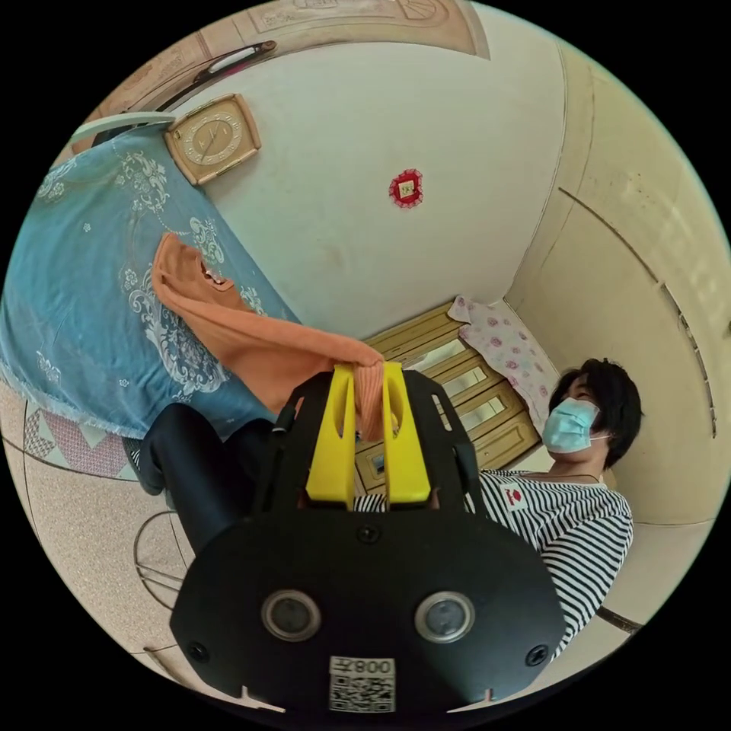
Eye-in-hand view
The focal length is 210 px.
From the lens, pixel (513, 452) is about 1.8 meters away.
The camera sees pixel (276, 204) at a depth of 1.0 meters.
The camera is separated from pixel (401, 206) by 1.3 meters.
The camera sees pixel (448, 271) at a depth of 2.1 meters.
